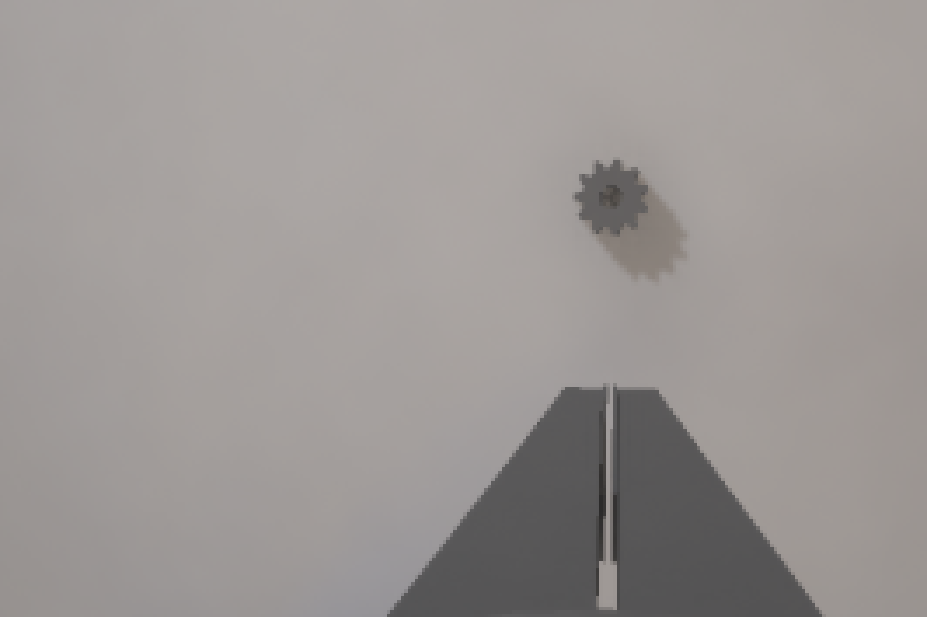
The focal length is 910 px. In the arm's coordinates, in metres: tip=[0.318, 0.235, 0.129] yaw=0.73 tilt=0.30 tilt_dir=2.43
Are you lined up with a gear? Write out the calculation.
Gear: pixel (601, 186)
Where the gripper would land: (632, 314)
Offset right in the picture ≈ -0.014 m
Offset up in the picture ≈ 0.052 m
Picture right, in the arm's axes = (cos(yaw), sin(yaw)) = (cos(0.73), sin(0.73)) = (0.745, 0.667)
Picture up, in the arm's axes = (-sin(yaw), cos(yaw)) = (-0.667, 0.745)
Move = offset right * picture right + offset up * picture up = -0.014 * (0.745, 0.667) + 0.052 * (-0.667, 0.745) = (-0.045, 0.029) m
Goal = tip + move = (0.318, 0.235) + (-0.045, 0.029) = (0.273, 0.264) m
Length of the move = sqrt((-0.045)^2 + 0.029^2) = 0.054 m
Lined up (within 0.02 m)? 0.054 >= 0.02, so no
